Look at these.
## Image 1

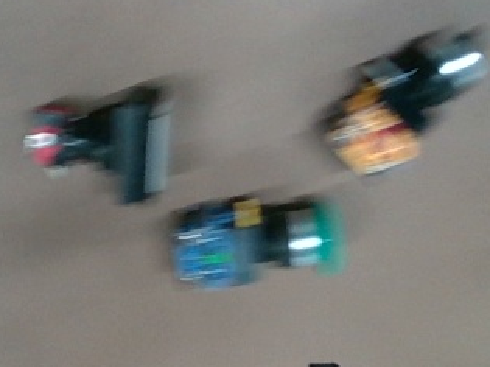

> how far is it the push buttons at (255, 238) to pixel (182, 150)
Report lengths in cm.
5.7 centimetres
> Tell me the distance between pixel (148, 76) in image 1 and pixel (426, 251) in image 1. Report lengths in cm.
18.1 centimetres
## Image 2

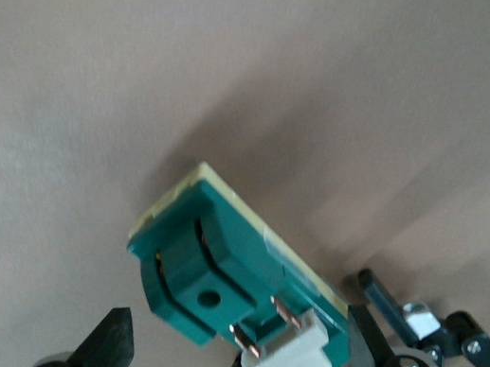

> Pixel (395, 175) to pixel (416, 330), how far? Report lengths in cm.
7.6 centimetres
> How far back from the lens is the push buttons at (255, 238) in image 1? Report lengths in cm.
29.9 centimetres
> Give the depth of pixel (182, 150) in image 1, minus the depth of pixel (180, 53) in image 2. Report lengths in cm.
15.8 centimetres
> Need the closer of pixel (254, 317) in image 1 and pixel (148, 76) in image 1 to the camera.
pixel (148, 76) in image 1
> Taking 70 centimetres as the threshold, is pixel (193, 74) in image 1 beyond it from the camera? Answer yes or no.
no
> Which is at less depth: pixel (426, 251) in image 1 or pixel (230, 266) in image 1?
pixel (230, 266) in image 1
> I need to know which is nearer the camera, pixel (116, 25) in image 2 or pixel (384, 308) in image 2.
pixel (116, 25) in image 2
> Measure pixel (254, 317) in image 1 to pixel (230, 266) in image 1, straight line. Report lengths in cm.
6.7 centimetres
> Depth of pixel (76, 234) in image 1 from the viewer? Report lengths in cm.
31.7 centimetres
